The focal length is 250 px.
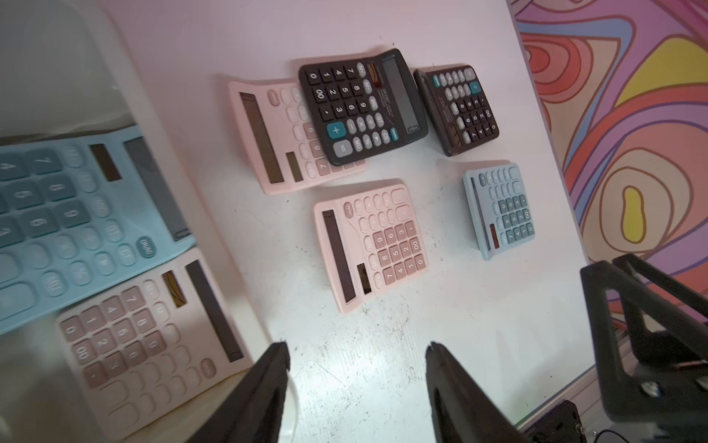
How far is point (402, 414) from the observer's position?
0.314 meters

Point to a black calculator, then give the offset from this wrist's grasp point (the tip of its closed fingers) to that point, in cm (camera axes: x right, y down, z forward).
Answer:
(363, 105), offset (1.0, -18.3, 21.8)

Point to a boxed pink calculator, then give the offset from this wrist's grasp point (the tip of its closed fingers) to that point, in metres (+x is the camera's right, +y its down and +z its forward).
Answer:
(145, 337), offset (-0.193, 0.053, 0.131)

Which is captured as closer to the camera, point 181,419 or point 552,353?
point 181,419

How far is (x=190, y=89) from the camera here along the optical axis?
0.281 metres

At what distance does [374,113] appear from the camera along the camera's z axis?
32.1 cm

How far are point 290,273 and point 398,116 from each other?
0.765ft

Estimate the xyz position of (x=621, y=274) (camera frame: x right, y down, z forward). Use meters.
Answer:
(0.166, 0.033, 0.154)

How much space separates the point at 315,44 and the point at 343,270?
11.12 inches

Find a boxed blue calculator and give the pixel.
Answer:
(76, 222)

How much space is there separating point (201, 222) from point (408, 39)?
1.281ft

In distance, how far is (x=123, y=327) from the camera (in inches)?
8.82

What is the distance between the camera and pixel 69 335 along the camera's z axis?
0.220m

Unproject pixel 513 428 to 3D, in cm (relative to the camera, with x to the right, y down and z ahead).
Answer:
(3.8, 4.7, 5.9)

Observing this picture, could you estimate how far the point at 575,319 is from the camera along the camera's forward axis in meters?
0.420

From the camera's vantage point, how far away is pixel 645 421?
5.20 inches

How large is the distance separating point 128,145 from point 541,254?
22.27 inches

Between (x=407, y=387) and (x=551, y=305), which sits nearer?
(x=407, y=387)

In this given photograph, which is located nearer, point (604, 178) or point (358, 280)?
point (358, 280)

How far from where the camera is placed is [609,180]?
44.5 cm

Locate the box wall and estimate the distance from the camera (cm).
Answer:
(151, 127), 14.0 cm
